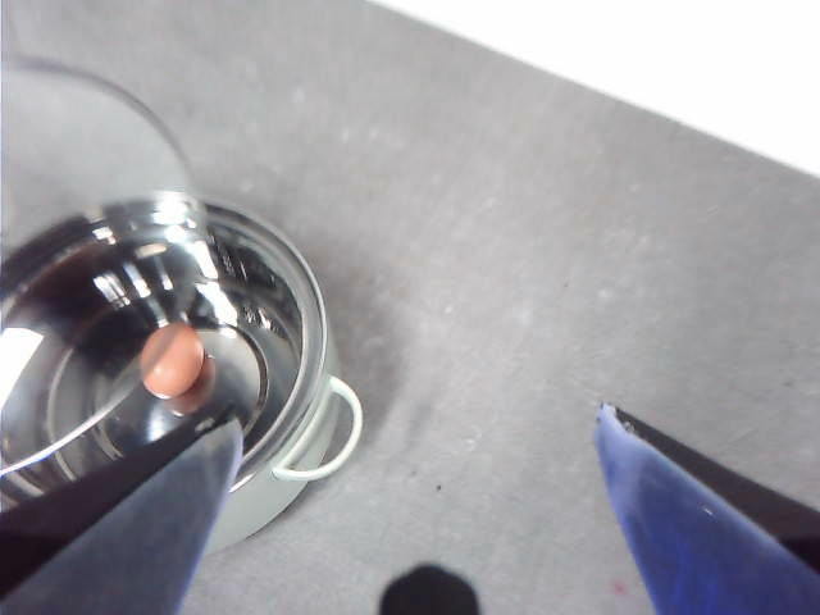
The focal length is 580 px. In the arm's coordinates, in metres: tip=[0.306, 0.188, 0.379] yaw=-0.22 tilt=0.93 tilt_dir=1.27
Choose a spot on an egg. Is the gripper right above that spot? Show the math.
Egg: at (173, 360)
Where the gripper would land: (363, 588)
Offset right in the image ~ -0.148 m
Offset up in the image ~ 0.138 m
Image right, in the arm's axes = (cos(yaw), sin(yaw)) = (cos(-0.22), sin(-0.22)) = (0.976, -0.218)
Image up, in the arm's axes = (-sin(yaw), cos(yaw)) = (0.218, 0.976)
Move = offset right * image right + offset up * image up = -0.148 * (0.976, -0.218) + 0.138 * (0.218, 0.976) = (-0.114, 0.167) m
Target = tip + move = (0.306, 0.188) + (-0.114, 0.167) = (0.192, 0.355) m
Distance to move = sqrt((-0.114)**2 + 0.167**2) = 0.202 m
Lined up (within 0.02 m)? 0.202 >= 0.02, so no
